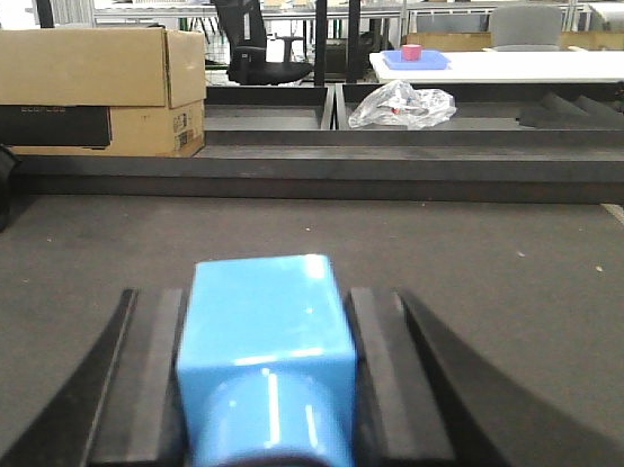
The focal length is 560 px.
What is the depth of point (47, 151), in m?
0.998
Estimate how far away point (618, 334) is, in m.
0.606
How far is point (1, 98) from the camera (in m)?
0.976
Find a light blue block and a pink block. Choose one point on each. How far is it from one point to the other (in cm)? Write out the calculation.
Light blue block: pixel (264, 344), depth ~ 9.0 cm
Pink block: pixel (412, 53), depth ~ 216.6 cm
Difference across the image ~ 77.8 cm
Depth difference = 216.6 - 9.0 = 207.6 cm
Distance = sqrt(difference across the image**2 + depth difference**2) = sqrt(77.8**2 + 207.6**2) = 221.7 cm
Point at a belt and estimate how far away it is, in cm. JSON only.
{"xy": [489, 266], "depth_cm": 74.2}
